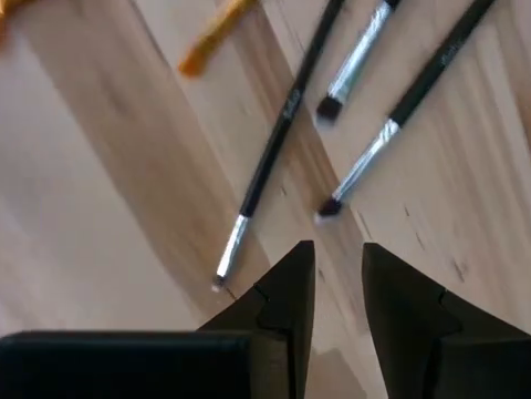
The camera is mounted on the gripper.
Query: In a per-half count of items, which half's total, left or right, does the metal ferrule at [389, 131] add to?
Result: right
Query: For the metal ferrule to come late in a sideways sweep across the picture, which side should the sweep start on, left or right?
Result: left
